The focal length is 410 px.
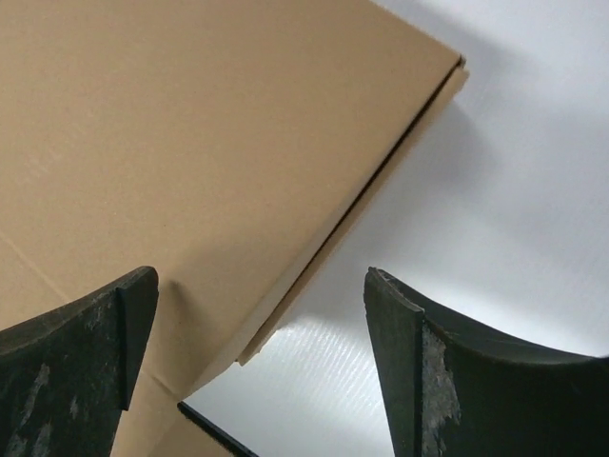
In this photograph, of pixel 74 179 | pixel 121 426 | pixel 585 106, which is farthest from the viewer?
pixel 585 106

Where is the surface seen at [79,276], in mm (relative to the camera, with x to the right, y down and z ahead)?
(-89, 19, 157)

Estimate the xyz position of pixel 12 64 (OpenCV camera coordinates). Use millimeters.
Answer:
(-134, -75, 178)

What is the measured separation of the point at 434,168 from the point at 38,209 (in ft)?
0.671

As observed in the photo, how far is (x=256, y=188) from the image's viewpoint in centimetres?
16.3

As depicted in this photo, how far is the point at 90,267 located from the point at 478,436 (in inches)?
5.66

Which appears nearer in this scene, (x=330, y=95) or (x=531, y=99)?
(x=330, y=95)

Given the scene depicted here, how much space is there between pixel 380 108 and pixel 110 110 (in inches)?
4.49

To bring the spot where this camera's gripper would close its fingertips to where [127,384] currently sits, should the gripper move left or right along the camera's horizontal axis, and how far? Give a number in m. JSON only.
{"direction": "left", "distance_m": 0.037}

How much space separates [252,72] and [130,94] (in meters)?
0.054

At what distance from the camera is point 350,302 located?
0.264 meters

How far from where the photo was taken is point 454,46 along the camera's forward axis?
23.6cm

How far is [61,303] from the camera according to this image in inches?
6.05

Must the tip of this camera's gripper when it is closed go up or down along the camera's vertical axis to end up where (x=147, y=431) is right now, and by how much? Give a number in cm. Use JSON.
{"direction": "down", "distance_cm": 5.5}

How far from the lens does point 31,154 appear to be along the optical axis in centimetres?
16.9

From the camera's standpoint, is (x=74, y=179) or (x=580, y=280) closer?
(x=74, y=179)

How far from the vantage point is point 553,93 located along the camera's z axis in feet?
0.746

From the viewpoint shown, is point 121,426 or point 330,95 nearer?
point 121,426

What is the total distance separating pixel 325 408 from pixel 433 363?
208mm

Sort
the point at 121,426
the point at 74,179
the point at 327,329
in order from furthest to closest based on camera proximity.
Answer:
the point at 327,329, the point at 74,179, the point at 121,426

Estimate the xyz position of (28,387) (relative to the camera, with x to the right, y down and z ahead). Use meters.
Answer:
(-0.050, 0.029, 0.070)

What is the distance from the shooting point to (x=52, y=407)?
0.078 meters

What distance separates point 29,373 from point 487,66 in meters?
0.250

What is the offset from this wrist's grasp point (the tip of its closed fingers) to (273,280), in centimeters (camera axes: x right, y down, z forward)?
(0.4, 0.2, 0.7)

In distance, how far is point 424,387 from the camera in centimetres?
9.2

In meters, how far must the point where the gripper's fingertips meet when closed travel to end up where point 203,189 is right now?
0.044

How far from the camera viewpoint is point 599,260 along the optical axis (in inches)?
9.06
